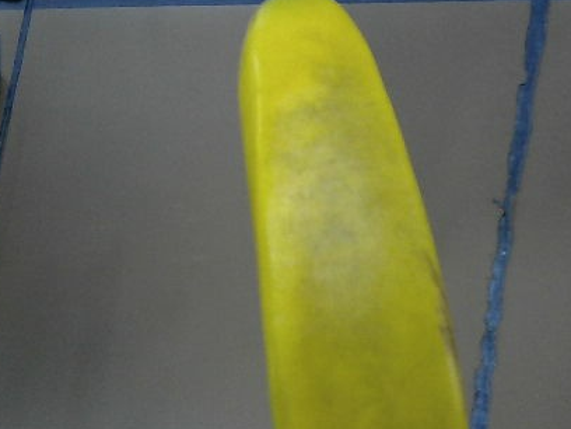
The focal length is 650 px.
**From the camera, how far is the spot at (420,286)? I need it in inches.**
Estimated at 5.2 in.

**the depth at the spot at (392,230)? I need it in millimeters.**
135 mm or so.

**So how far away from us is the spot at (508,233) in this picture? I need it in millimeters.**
Estimated at 318 mm.

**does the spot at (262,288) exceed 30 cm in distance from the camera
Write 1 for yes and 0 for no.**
0

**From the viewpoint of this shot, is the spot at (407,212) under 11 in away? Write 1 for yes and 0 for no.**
1

